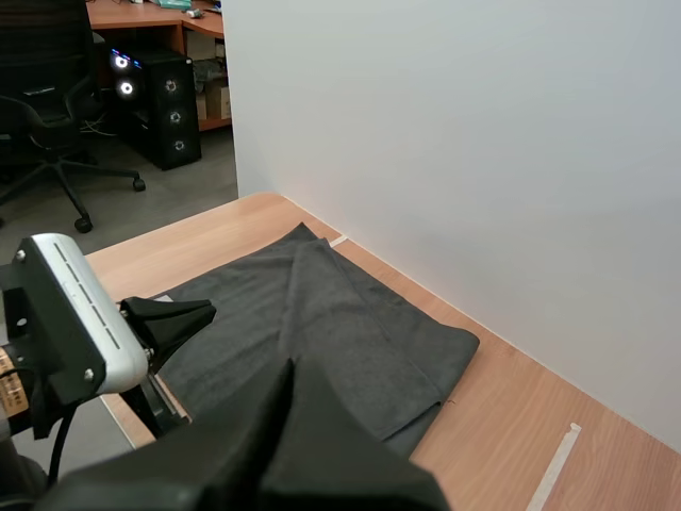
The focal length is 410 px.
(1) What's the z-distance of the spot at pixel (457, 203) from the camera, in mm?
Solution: Close to 558 mm.
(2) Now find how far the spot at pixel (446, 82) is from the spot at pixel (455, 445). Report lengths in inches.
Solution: I'd say 16.8 in.
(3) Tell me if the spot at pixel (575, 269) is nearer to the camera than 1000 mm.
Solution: Yes.
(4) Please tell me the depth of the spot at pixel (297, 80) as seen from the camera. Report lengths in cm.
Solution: Maybe 66.9 cm.
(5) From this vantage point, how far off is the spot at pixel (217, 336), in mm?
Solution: Maybe 542 mm.
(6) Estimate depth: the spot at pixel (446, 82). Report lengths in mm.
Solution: That's 496 mm.
